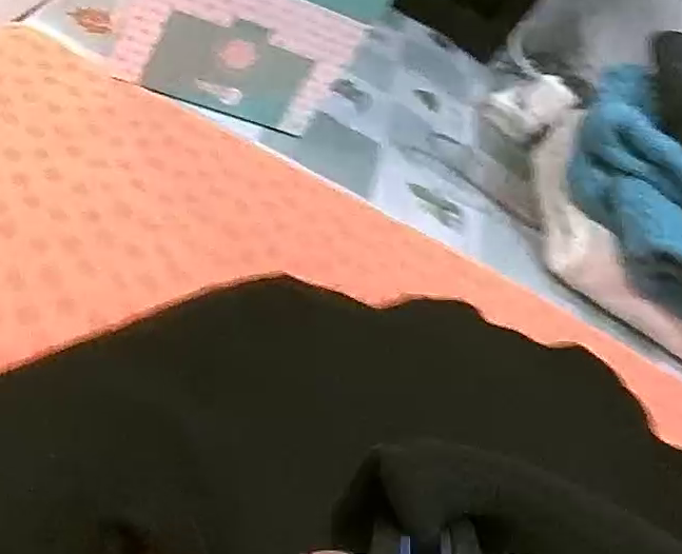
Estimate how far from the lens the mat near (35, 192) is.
It's roughly 0.407 metres from the lens.
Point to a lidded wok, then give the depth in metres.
This photo doesn't show any lidded wok.
